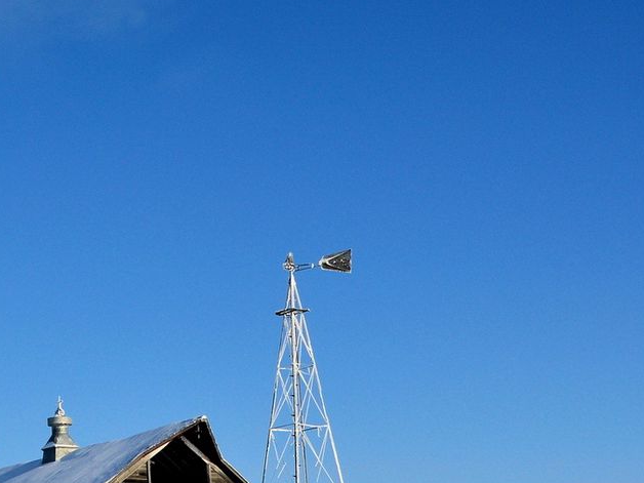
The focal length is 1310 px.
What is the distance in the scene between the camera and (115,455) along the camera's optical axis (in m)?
41.6

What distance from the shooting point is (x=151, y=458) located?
41.3 metres

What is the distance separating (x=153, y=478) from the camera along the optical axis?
42798mm

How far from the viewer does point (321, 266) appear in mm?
52097

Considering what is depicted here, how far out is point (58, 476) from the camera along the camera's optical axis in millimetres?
42919

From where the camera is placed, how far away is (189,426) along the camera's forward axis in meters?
41.1

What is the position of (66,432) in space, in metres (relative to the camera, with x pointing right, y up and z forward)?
(-9.34, -7.00, 47.15)

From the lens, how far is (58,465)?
4455cm

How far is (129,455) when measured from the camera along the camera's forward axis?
133 feet

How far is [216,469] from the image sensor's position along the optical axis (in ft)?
139
